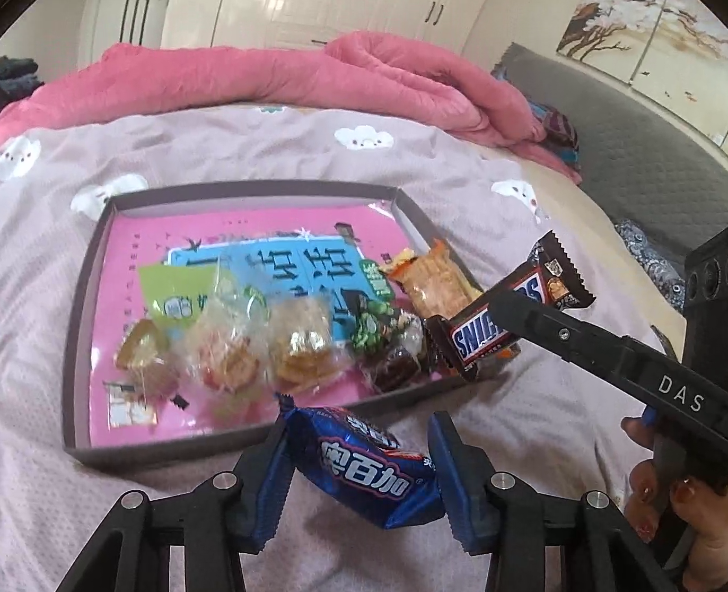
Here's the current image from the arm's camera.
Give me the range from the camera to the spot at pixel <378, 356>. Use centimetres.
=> around 19.1 cm
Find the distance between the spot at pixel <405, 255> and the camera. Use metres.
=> around 0.295 m
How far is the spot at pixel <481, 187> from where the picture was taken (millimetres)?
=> around 475 mm
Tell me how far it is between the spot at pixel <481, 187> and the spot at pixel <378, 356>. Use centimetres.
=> around 39.4 cm
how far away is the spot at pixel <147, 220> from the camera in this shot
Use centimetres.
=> around 24.4 cm
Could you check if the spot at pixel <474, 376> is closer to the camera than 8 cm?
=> no
